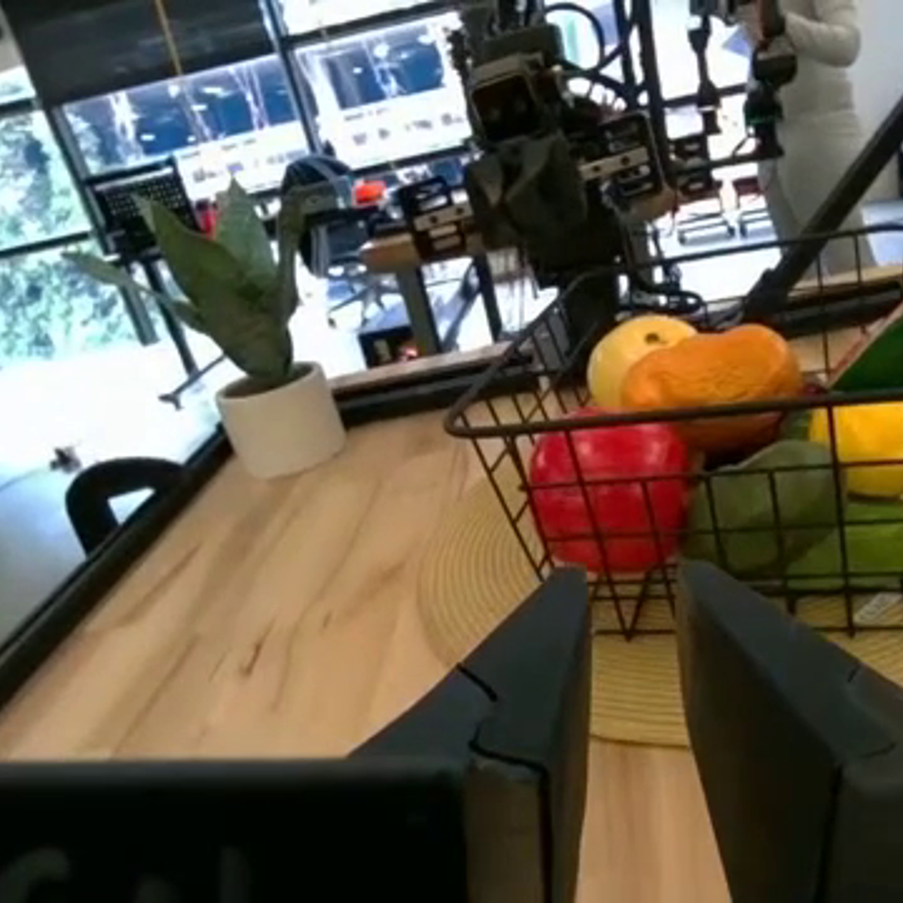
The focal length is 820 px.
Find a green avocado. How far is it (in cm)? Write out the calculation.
Location: (738, 538)
Opposite edges: (686, 549), (834, 479)
Span in pixels = √((834 - 686)² + (549 - 479)²) = 164 px
Actual span ≈ 7.2 cm
Depth = focal length × actual span / span in pixels = 820 × 7.2 / 164 = 36.0 cm
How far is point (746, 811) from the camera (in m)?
0.08
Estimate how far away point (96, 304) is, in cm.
457.6
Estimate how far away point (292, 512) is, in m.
0.62
